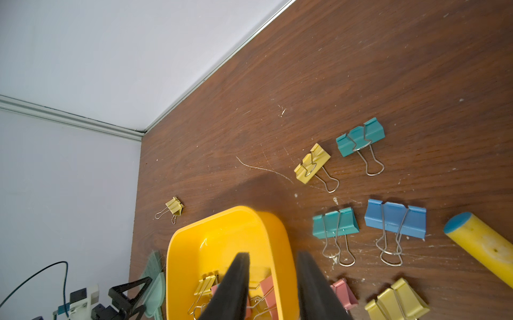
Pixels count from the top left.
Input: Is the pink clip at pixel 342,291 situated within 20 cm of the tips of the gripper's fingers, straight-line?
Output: Yes.
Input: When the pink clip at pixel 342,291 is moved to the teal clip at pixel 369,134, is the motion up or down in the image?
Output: Up.
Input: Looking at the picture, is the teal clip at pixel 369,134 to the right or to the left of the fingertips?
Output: Right.
